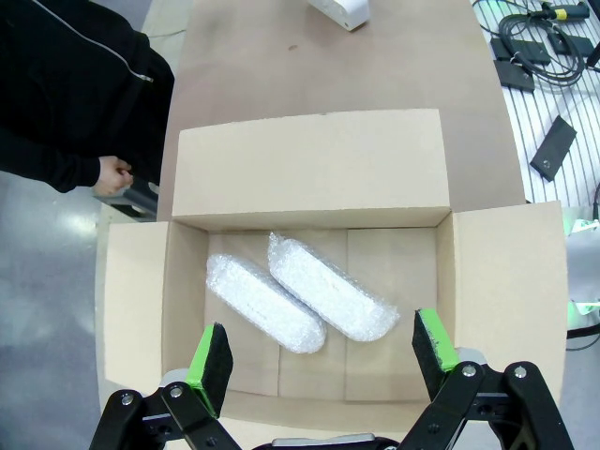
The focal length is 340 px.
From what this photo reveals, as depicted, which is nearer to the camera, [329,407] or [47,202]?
[329,407]

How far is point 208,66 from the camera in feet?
1.925

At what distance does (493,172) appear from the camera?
44.6cm

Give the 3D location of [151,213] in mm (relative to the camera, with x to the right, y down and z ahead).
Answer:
(-638, -64, 1370)

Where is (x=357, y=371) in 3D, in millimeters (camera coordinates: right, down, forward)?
(80, 198, 437)

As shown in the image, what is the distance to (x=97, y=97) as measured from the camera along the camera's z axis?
54.6cm

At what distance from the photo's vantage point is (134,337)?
1.343ft

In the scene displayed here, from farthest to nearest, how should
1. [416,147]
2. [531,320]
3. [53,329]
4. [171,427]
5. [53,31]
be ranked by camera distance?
1. [53,329]
2. [53,31]
3. [416,147]
4. [531,320]
5. [171,427]

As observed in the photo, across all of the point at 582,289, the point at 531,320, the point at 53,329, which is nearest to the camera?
the point at 531,320

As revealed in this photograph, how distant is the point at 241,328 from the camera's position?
48.2cm

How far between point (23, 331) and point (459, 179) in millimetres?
2638

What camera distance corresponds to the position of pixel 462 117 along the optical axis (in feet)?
1.540

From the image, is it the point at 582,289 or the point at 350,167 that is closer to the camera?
the point at 350,167

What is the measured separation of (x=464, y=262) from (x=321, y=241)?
20.4cm

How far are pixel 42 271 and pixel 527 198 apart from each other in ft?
8.113

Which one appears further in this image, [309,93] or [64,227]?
[64,227]

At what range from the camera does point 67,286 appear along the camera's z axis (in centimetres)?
168.5

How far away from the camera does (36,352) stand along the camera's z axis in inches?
65.88

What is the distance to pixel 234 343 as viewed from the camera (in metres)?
0.480

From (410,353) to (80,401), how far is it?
2.021 meters

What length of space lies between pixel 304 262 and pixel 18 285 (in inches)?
98.36

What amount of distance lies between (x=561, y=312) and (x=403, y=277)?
0.219m

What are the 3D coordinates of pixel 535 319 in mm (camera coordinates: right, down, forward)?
(245, 94, 283)
